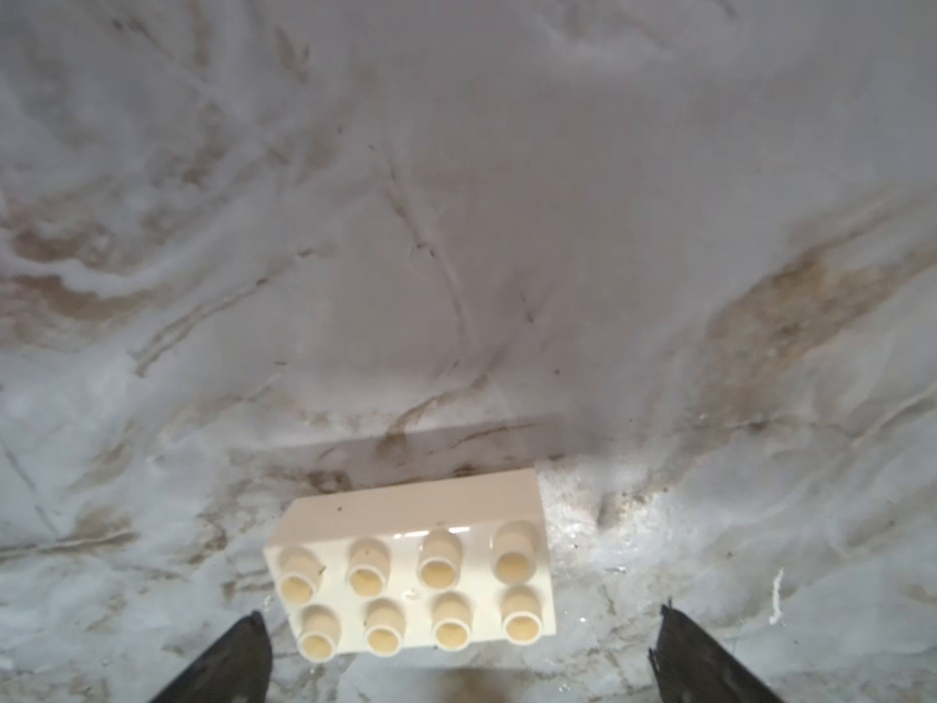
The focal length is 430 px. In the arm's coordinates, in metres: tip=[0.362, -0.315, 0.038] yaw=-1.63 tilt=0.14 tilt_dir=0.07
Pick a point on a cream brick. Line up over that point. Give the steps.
Cream brick: at (410, 571)
Going straight down, the gripper lands at: (462, 625)
Error right in the image: about -0.012 m
Error up in the image: about 0.012 m
Image right, in the arm's axes = (cos(yaw), sin(yaw)) = (cos(-1.63), sin(-1.63)) = (-0.059, -0.998)
Image up, in the arm's axes = (-sin(yaw), cos(yaw)) = (0.998, -0.059)
Move = error right * image right + error up * image up = -0.012 * (-0.059, -0.998) + 0.012 * (0.998, -0.059) = (0.013, 0.011) m
New position = tip + move = (0.362, -0.315) + (0.013, 0.011) = (0.375, -0.304) m
Distance to move = sqrt(0.013^2 + 0.011^2) = 0.017 m
Lined up before the move (within 0.02 m)? 0.017 < 0.02, so yes
